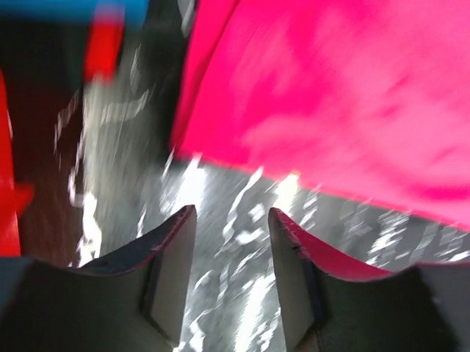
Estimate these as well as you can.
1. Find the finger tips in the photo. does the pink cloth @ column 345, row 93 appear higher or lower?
higher
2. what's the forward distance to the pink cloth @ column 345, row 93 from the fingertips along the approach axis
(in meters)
0.08 meters
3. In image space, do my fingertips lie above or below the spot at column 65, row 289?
above
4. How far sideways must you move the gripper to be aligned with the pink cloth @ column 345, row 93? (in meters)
right: 0.07 meters
